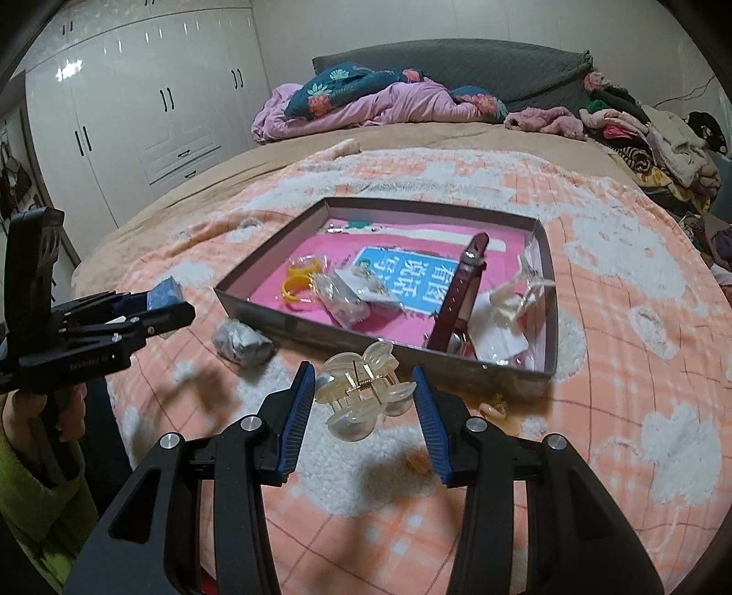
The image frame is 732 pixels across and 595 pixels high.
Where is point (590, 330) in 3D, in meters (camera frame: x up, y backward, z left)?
(-0.027, -0.190, -0.204)

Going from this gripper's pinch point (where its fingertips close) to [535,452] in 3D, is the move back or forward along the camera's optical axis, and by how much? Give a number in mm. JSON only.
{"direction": "back", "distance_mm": 66}

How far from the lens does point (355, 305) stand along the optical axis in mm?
230

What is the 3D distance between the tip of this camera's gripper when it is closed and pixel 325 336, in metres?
0.088

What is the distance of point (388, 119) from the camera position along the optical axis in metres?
1.270

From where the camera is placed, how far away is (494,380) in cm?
16.2

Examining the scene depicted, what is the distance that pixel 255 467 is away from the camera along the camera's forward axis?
63mm

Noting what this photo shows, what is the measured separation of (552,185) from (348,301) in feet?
1.734

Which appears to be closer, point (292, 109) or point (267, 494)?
point (267, 494)

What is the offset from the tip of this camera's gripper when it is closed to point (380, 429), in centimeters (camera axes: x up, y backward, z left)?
(-5.3, -5.3, -1.1)

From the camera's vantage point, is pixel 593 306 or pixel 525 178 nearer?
pixel 593 306

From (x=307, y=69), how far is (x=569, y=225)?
2744 mm

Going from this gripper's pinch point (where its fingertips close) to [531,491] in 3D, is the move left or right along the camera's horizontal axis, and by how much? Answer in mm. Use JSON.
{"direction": "right", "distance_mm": 49}

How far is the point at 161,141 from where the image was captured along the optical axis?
1536 mm

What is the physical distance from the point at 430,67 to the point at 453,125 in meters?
0.835

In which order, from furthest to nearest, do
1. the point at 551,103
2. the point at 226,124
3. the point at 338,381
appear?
the point at 226,124 > the point at 551,103 > the point at 338,381

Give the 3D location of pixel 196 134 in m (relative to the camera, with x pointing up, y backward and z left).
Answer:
(1.443, -1.801, 1.444)

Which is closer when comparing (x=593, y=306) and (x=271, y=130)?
(x=593, y=306)

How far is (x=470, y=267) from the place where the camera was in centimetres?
18.4

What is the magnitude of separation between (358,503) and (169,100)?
2.681 meters

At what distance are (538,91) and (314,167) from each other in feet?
5.581

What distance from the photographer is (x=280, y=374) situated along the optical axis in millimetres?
224

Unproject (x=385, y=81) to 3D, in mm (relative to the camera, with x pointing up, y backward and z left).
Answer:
(1247, -1239, -125)

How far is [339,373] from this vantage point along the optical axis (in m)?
0.122

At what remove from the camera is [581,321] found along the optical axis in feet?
0.657

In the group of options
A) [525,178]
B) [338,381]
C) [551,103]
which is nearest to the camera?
[338,381]

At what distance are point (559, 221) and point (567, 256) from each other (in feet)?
0.360
